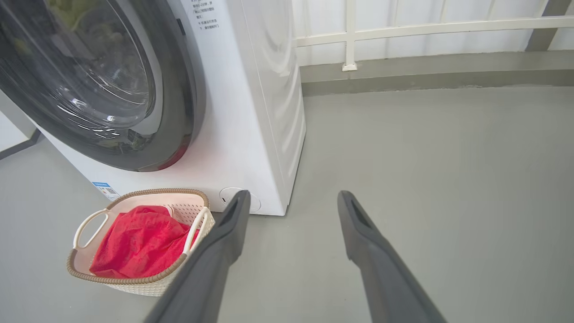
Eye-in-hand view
(1) what depth is the surface at (248, 264) at
Report lengths in cm.
Solution: 47.9
(2) Looking at this photo, would you say the surface at (305, 296) is nearer to the camera than the surface at (248, 184)? Write 1 for yes and 0 for no.
Solution: 1
(3) Let me check the distance from the surface at (261, 290) to the surface at (290, 289). Report lengths in cm.
Solution: 5.8
(4) What depth would a depth sensor at the camera report for the surface at (528, 307) (cm)?
Solution: 32.9
